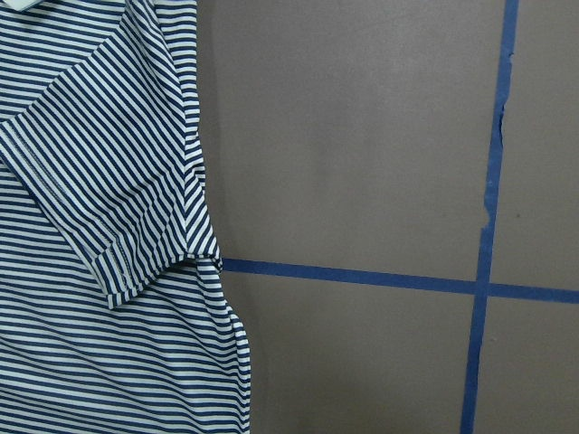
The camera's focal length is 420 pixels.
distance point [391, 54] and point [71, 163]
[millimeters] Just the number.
254
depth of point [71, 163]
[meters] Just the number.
0.314
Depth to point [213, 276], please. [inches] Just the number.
11.8
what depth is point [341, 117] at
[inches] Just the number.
12.4
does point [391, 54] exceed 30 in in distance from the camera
no
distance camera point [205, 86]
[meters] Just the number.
0.317
